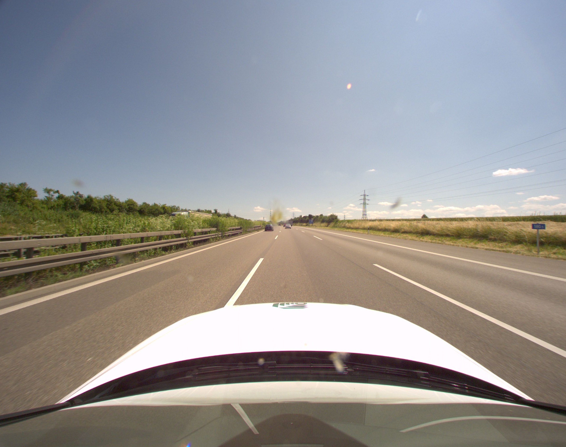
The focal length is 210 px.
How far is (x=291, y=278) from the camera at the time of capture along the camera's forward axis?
230 inches

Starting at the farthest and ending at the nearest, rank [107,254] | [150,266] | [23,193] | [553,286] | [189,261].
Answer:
[23,193]
[189,261]
[150,266]
[107,254]
[553,286]

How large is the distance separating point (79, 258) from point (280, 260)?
249 inches

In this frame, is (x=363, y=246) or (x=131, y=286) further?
(x=363, y=246)

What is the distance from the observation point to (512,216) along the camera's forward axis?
22873mm

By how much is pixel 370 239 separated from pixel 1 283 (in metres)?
19.8

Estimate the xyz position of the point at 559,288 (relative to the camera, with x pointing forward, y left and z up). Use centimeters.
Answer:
(473, -608, -147)

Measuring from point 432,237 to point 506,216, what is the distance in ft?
38.5

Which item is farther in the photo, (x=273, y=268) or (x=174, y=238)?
(x=174, y=238)

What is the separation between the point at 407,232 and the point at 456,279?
21416 millimetres

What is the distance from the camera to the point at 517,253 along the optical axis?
395 inches

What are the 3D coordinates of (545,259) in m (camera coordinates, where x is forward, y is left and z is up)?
(8.32, -10.15, -1.45)

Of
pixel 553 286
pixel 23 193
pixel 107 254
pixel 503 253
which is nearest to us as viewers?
pixel 553 286

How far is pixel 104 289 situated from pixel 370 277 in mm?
6690

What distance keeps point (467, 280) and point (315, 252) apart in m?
6.42

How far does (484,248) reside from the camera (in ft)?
38.9

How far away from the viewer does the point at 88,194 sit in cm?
3452

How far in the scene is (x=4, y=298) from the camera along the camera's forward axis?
412 cm

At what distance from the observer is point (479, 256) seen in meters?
9.12

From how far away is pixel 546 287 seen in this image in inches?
188

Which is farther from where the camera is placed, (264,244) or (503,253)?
(264,244)

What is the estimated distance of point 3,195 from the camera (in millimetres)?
25213

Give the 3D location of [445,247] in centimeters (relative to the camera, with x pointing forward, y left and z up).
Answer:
(1247, -933, -148)
